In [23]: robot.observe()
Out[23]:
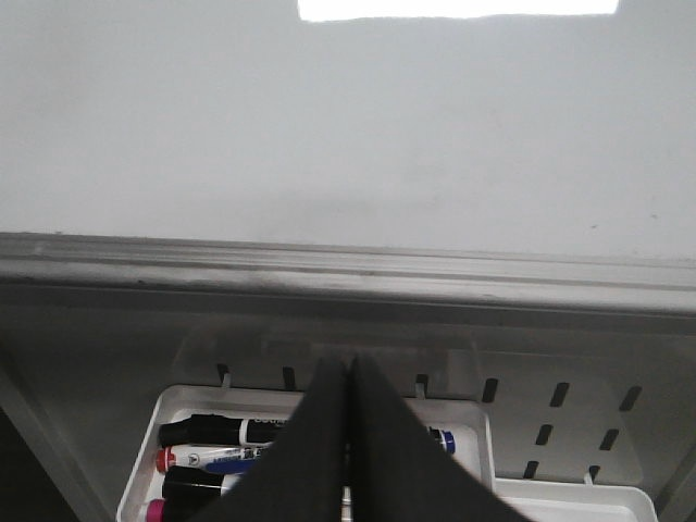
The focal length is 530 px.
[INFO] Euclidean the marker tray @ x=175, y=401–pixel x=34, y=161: 17.7 cm
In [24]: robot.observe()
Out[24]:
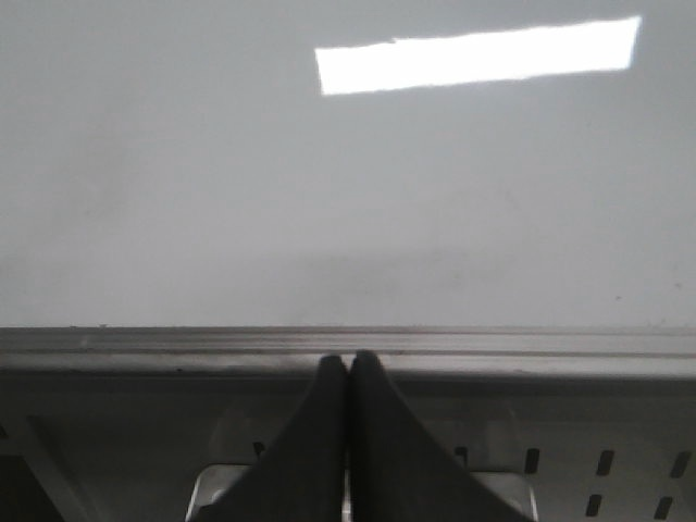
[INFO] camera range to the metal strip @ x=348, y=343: 20.9 cm
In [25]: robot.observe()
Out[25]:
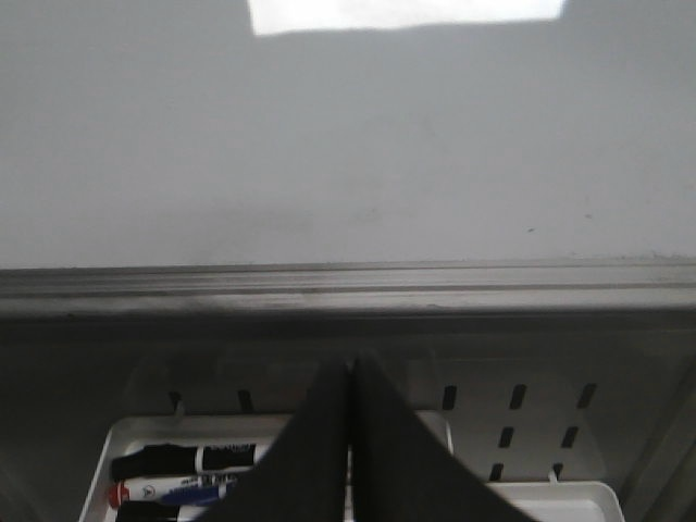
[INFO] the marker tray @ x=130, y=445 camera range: 31.8 cm
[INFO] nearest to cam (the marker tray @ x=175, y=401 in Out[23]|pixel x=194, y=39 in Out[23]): pixel x=194, y=39 in Out[23]
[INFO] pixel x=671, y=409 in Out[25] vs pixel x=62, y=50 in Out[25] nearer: pixel x=62, y=50 in Out[25]
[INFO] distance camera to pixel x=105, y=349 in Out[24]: 22.3 cm
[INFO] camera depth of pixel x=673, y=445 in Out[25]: 32.9 cm
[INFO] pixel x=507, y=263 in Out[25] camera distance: 19.4 cm
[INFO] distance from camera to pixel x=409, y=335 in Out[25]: 20.4 cm
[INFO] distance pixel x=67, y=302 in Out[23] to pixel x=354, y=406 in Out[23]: 17.2 cm
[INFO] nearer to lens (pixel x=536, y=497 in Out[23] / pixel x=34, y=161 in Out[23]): pixel x=34, y=161 in Out[23]
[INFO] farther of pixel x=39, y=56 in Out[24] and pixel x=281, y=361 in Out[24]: pixel x=39, y=56 in Out[24]
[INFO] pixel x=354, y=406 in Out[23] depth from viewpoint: 9.3 cm
